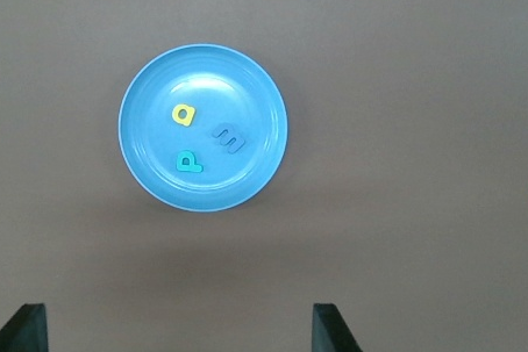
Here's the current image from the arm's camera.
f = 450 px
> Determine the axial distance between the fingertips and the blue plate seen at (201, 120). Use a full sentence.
For the fingertips to be even with the blue plate seen at (201, 120), the arm must advance 391 mm.
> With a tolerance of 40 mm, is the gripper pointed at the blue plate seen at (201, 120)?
no
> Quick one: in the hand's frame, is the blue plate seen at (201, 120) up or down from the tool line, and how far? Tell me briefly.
You'd move 56 mm up.
